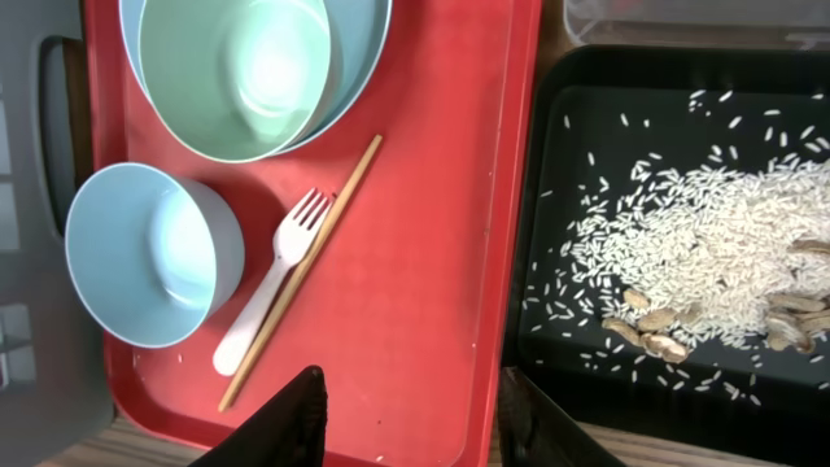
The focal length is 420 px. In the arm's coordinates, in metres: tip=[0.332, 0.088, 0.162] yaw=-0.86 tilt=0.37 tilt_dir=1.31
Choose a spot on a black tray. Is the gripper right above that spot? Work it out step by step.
Black tray: at (606, 82)
Where the gripper would land: (471, 256)
Offset right in the image: about 0.071 m
Offset up in the image: about 0.099 m
Image right, in the arm's axes = (cos(yaw), sin(yaw)) = (cos(-0.86), sin(-0.86)) = (0.652, -0.758)
Image up, in the arm's axes = (-sin(yaw), cos(yaw)) = (0.758, 0.652)
Move = offset right * image right + offset up * image up = 0.071 * (0.652, -0.758) + 0.099 * (0.758, 0.652) = (0.121, 0.011) m
New position = tip + move = (0.332, 0.088) + (0.121, 0.011) = (0.453, 0.099) m
Distance to move = sqrt(0.121^2 + 0.011^2) = 0.121 m
Lined up (within 0.02 m)? 0.121 >= 0.02, so no
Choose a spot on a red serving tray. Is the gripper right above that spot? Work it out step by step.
Red serving tray: at (393, 319)
Where the gripper would land: (471, 256)
Offset right in the image: about -0.049 m
Offset up in the image: about -0.045 m
Image right, in the arm's axes = (cos(yaw), sin(yaw)) = (cos(-0.86), sin(-0.86)) = (0.652, -0.758)
Image up, in the arm's axes = (-sin(yaw), cos(yaw)) = (0.758, 0.652)
Move = offset right * image right + offset up * image up = -0.049 * (0.652, -0.758) + (-0.045) * (0.758, 0.652) = (-0.066, 0.008) m
New position = tip + move = (0.332, 0.088) + (-0.066, 0.008) = (0.266, 0.096) m
Distance to move = sqrt((-0.066)^2 + 0.008^2) = 0.066 m
Lined up (within 0.02 m)? 0.066 >= 0.02, so no
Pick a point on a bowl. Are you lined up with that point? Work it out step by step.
Bowl: at (153, 234)
Where the gripper would land: (471, 256)
Offset right in the image: about -0.233 m
Offset up in the image: about 0.005 m
Image right, in the arm's axes = (cos(yaw), sin(yaw)) = (cos(-0.86), sin(-0.86)) = (0.652, -0.758)
Image up, in the arm's axes = (-sin(yaw), cos(yaw)) = (0.758, 0.652)
Move = offset right * image right + offset up * image up = -0.233 * (0.652, -0.758) + 0.005 * (0.758, 0.652) = (-0.148, 0.180) m
New position = tip + move = (0.332, 0.088) + (-0.148, 0.180) = (0.184, 0.268) m
Distance to move = sqrt((-0.148)^2 + 0.180^2) = 0.233 m
Lined up (within 0.02 m)? 0.233 >= 0.02, so no
